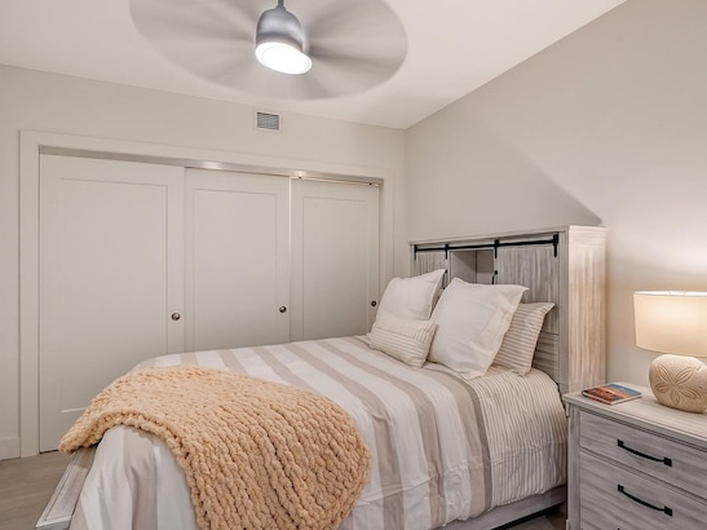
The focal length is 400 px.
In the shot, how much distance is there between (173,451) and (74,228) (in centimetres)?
237

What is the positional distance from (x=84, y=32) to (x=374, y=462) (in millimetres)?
2767

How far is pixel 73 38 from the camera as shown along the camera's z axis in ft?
7.95

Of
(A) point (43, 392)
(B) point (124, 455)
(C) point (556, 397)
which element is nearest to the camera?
(B) point (124, 455)

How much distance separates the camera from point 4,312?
8.96ft

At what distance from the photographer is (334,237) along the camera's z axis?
146 inches

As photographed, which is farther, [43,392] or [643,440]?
[43,392]

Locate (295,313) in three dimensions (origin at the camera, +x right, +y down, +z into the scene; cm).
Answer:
(-51, 43, 355)

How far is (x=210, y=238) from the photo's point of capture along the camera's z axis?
130 inches

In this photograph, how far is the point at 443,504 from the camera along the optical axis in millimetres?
1582

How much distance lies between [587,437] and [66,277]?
3.32 meters

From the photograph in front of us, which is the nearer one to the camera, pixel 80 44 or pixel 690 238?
pixel 690 238

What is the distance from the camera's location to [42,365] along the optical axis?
2847mm

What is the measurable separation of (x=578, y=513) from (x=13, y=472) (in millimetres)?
3182

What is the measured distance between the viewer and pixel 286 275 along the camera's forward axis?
11.5ft

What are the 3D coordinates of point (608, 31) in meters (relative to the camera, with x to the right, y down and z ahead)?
(1.33, -1.22, 2.01)

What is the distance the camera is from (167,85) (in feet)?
9.84

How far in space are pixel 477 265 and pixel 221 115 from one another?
2.33 m

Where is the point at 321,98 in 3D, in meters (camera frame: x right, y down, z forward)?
(-0.24, -1.29, 3.10)

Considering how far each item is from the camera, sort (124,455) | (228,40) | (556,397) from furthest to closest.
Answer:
1. (228,40)
2. (556,397)
3. (124,455)

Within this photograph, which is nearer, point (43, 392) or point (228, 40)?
point (228, 40)

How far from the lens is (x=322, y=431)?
55.2 inches

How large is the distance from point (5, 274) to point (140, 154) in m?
1.16
